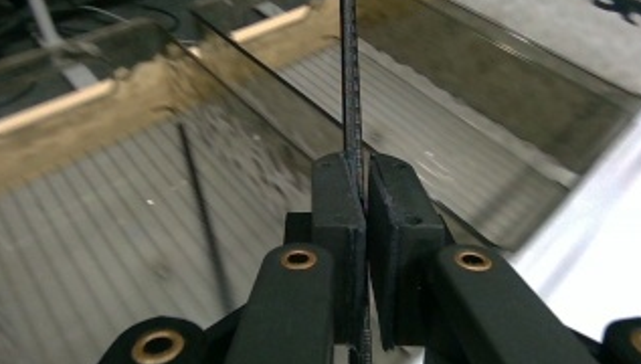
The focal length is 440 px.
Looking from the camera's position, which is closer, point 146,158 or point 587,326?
point 587,326

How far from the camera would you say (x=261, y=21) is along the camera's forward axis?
35.7 centimetres

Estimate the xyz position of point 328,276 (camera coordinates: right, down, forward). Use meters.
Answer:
(0.001, 0.014, 0.068)

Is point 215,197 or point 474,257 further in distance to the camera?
point 215,197

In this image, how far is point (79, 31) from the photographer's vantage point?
1.525 m

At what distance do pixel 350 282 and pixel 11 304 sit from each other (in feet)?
0.768

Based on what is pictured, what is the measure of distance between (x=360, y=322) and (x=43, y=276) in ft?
0.756

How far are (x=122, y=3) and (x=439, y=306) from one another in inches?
76.53

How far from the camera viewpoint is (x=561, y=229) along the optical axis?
305 millimetres

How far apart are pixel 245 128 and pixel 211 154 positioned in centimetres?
6.3

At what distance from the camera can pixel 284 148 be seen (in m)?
0.235

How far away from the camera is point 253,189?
0.954 ft

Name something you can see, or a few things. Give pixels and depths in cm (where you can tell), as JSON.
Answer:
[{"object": "chopstick", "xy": [350, 51]}, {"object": "bin", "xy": [75, 223], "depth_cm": 26.8}]

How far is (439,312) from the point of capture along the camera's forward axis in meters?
0.073

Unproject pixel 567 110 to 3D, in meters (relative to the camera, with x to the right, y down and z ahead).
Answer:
(0.171, -0.050, 0.301)

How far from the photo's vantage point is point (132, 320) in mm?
235

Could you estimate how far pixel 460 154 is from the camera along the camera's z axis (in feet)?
1.096

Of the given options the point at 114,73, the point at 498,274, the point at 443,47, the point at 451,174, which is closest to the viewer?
the point at 498,274
